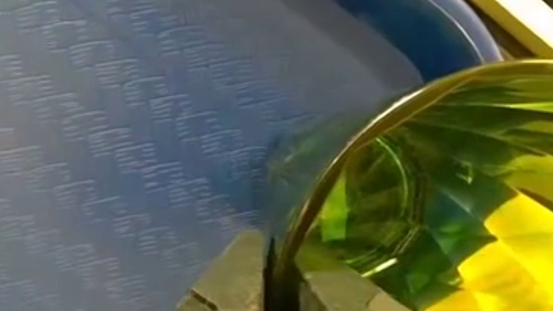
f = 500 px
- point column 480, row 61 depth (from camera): 0.191 metres
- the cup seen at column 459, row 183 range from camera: 0.143 metres
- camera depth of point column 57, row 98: 0.179 metres
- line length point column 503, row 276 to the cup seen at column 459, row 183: 0.027 metres
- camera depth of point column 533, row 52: 0.205 metres
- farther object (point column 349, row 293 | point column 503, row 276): Point column 503, row 276
